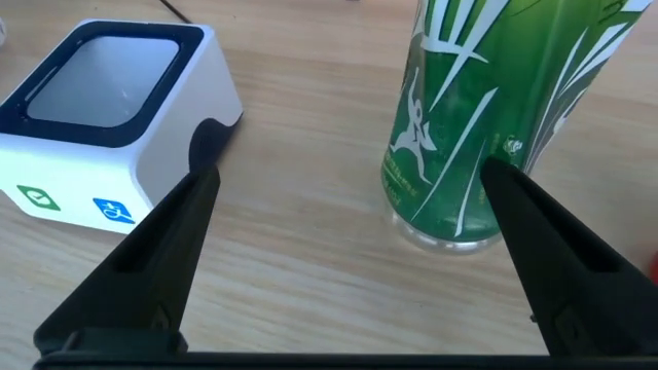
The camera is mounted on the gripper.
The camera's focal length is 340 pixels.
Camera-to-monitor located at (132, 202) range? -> not in the image
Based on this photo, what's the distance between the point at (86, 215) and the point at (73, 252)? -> 0.027 m
